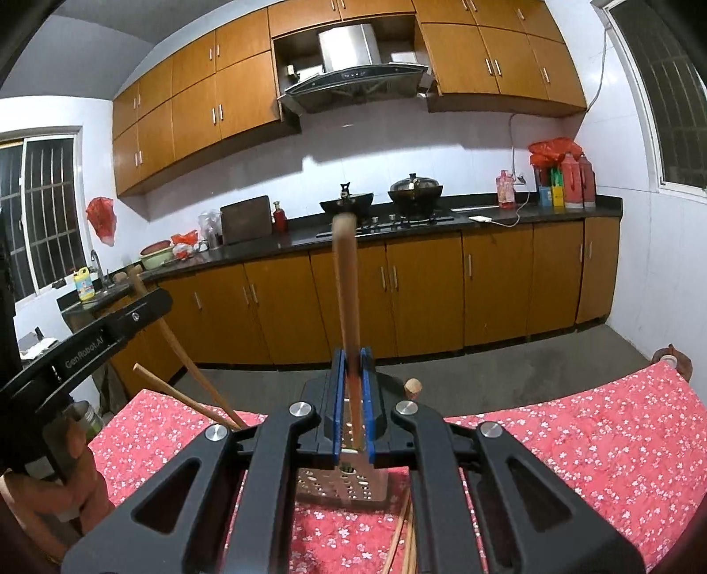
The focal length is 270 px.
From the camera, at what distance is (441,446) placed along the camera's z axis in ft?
0.196

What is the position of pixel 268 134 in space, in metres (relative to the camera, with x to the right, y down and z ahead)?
(-0.553, -1.001, 1.538)

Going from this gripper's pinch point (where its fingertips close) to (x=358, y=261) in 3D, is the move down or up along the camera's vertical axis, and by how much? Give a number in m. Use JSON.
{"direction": "up", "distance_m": 0.159}

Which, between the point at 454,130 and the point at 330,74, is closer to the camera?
the point at 330,74

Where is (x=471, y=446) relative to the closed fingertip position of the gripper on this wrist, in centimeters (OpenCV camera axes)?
(3.3, 0.9, -6.6)

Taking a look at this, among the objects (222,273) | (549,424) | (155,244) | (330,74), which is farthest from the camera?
(155,244)

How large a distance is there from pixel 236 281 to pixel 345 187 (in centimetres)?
79.2

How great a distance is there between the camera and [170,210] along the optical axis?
6.351 feet

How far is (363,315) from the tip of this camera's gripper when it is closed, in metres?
1.294

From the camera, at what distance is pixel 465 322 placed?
137.0cm

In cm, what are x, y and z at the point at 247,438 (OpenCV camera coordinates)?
(-3.1, 4.5, 6.7)

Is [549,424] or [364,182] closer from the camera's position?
[549,424]

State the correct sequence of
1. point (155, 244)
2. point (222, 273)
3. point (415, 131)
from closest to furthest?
point (222, 273) < point (415, 131) < point (155, 244)

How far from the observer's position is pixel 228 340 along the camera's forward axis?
158.0cm

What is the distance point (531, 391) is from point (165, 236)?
289.1 cm

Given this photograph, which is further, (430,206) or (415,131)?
(415,131)

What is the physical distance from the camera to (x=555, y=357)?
1.194 metres

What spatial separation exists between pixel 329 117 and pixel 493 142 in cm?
114.4

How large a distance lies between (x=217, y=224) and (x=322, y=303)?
1.114 m

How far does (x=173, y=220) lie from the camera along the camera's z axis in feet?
6.438

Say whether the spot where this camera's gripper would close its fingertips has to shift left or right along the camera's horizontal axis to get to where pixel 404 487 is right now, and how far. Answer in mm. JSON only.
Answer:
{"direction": "right", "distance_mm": 62}

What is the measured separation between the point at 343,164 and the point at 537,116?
1529mm

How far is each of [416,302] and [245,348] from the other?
1.065m

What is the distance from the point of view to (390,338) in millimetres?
1456

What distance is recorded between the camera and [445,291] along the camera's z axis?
4.333 ft

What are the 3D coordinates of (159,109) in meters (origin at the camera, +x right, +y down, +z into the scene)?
(-1.425, -1.307, 1.296)

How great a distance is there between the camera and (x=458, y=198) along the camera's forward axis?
65.58 inches
